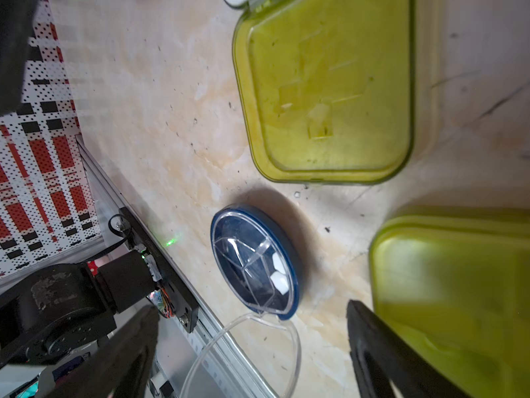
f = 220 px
Along the approach vector, what's the offset from the TCP to the round navy pillbox near (255, 262), in cm? Round it. Just the number.
Answer:
4
